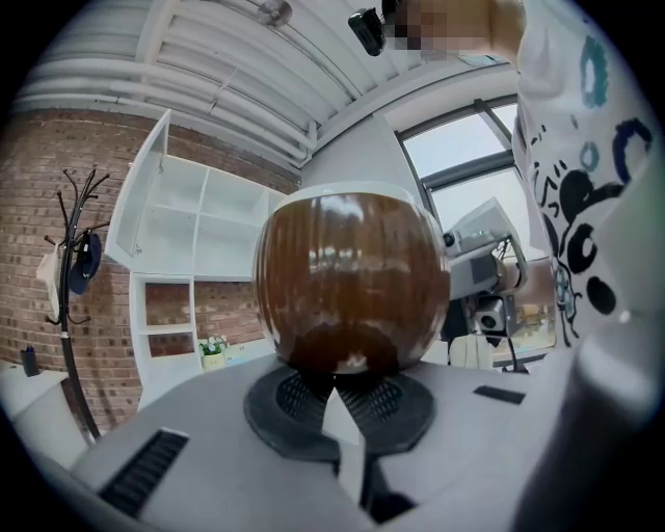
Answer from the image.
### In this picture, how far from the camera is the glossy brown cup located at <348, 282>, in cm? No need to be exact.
Roughly 6 centimetres.

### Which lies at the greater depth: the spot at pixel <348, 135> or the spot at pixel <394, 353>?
Probably the spot at pixel <348, 135>.

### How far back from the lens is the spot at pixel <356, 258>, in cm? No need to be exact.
I'd say 6 centimetres.

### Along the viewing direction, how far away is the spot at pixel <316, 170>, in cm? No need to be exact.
It's 161 centimetres away.

